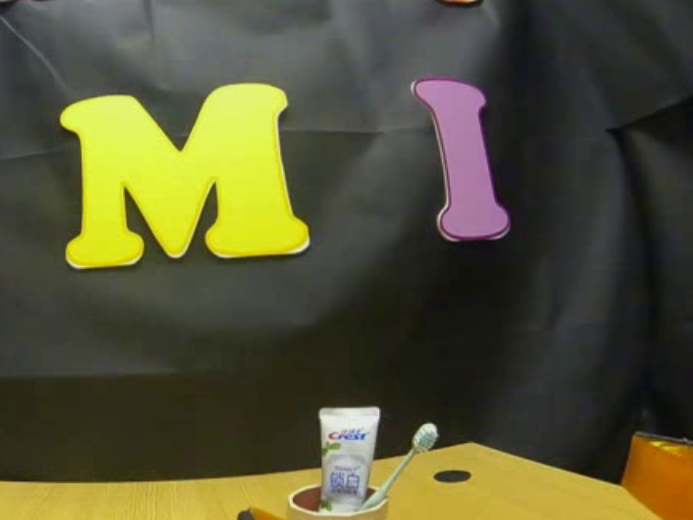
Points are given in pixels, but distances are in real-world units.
How far does point <114, 420> sit from point <239, 284>? No need to be exact. Use a full sentence.
As the crow flies, point <239, 284> to point <114, 420> is 9 in.
From the camera, how far is point <160, 244>? No need to be exact. Use a full sentence.
The depth of point <160, 244> is 21 in.
What's the extra depth of point <308, 23> beyond point <239, 284>? No need to be exact. Use a full sentence.
Along the optical axis, point <308, 23> is offset behind point <239, 284> by 4 in.
Does point <34, 124> sit beyond the 10 in mark from the camera? (Y/N)
Y
